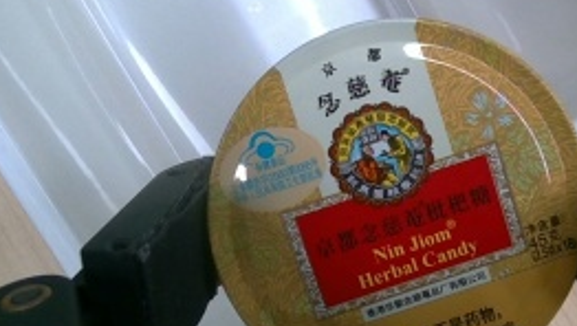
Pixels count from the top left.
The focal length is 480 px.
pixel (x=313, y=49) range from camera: 8 cm
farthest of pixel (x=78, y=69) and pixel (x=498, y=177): pixel (x=78, y=69)
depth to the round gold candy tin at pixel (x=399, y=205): 8 cm
